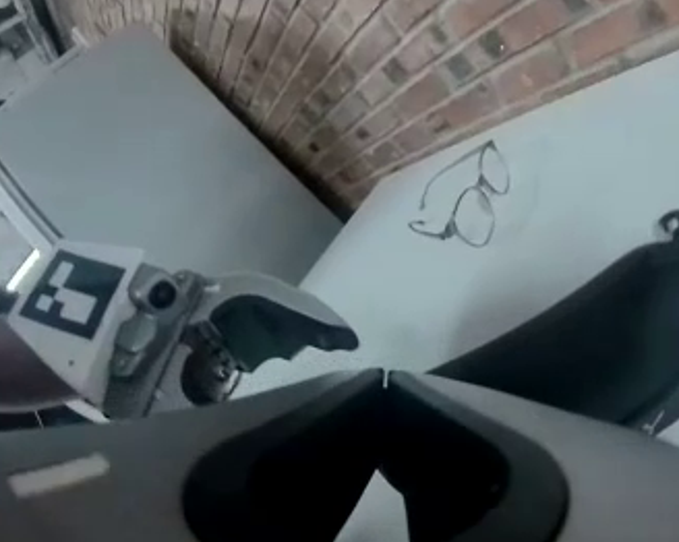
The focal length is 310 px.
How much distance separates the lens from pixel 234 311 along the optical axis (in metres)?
0.217

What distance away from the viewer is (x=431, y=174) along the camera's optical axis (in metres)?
0.502

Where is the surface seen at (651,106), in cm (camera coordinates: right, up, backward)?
(29.2, 14.7, -18.1)

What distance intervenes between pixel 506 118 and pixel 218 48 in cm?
71.1

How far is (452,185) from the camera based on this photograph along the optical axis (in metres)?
0.412

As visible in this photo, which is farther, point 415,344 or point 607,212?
point 415,344

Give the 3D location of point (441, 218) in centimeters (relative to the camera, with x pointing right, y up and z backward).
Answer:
(13.0, 6.6, -37.9)

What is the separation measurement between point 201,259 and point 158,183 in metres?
0.202

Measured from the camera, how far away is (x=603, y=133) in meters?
0.222

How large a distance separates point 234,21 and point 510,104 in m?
0.606

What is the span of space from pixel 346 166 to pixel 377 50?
0.352 meters

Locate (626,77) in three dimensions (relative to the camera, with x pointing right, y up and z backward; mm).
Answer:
(333, 218, -228)

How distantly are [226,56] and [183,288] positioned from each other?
737 millimetres

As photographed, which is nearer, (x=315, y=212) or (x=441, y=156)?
(x=441, y=156)

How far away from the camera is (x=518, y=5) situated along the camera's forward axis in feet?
0.838

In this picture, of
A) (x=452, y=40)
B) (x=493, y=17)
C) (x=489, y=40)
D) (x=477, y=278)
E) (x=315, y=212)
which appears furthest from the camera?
(x=315, y=212)

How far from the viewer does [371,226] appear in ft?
1.832

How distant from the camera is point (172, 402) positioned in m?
0.171

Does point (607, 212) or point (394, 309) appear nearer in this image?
point (607, 212)

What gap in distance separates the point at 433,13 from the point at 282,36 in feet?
1.090

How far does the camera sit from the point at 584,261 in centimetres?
17.7

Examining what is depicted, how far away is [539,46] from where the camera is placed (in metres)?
0.282

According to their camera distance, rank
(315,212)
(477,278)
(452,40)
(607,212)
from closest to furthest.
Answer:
(607,212) < (477,278) < (452,40) < (315,212)
